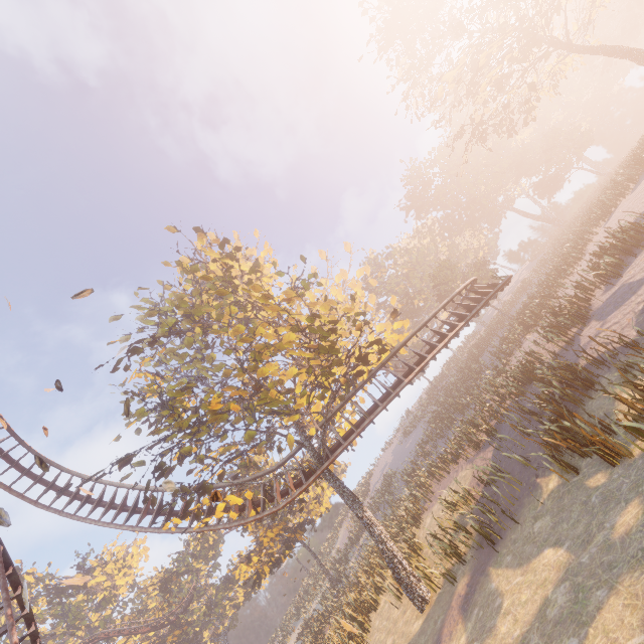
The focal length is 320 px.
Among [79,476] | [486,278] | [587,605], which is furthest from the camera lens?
[486,278]

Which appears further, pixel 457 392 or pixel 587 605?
pixel 457 392

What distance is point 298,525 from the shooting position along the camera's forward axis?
97.8 ft

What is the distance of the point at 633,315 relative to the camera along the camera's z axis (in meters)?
11.4

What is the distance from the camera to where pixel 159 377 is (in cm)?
1811

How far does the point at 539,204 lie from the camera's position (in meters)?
77.2

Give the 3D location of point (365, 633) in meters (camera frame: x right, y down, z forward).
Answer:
(2.32, 16.50, 17.06)

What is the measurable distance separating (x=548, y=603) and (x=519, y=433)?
7.69 m

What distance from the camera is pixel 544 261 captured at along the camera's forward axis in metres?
46.2

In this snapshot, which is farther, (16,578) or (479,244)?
(479,244)

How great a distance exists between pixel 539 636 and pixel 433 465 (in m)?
20.5

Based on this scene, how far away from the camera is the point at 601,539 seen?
250 inches

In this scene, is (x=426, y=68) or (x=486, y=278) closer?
(x=426, y=68)

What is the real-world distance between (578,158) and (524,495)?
61.5 meters

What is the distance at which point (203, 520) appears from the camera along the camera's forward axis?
1606cm

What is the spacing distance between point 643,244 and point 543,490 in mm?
12662

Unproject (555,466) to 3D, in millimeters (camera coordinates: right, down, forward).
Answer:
(7549, 4660, 10391)

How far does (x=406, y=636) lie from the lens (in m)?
12.5

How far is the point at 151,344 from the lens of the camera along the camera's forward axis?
17562 mm

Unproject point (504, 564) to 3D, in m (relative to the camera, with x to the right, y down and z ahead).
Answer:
(5.38, 7.13, 9.48)

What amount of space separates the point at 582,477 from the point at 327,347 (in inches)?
370

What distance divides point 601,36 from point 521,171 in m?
20.2

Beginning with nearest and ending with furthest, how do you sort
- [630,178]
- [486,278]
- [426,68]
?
1. [630,178]
2. [426,68]
3. [486,278]
